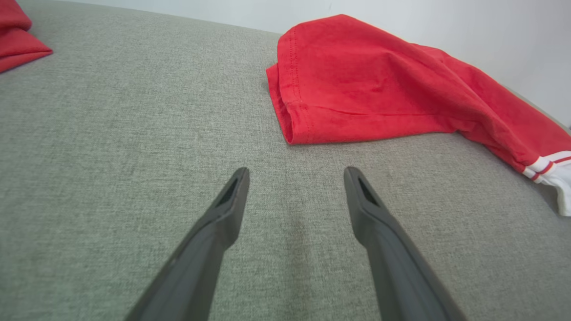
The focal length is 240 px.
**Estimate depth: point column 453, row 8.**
0.554 meters

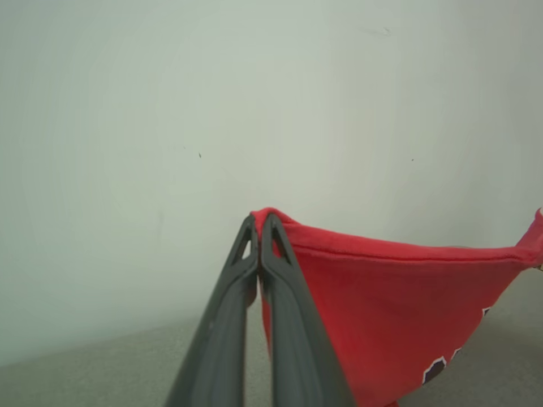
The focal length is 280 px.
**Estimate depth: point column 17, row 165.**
0.372 meters

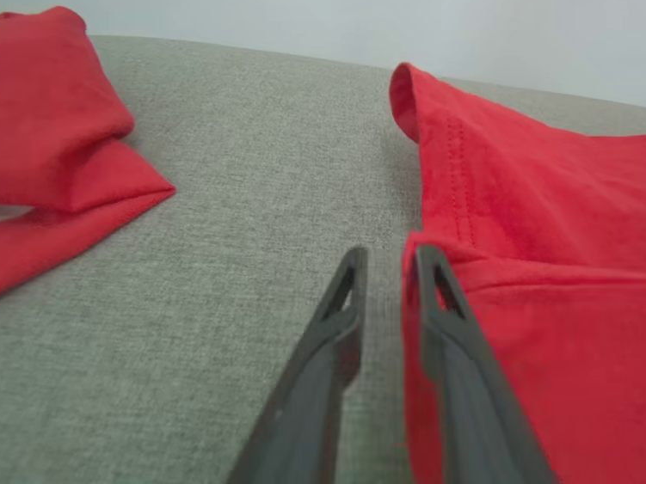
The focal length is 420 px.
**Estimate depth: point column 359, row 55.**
0.470 meters

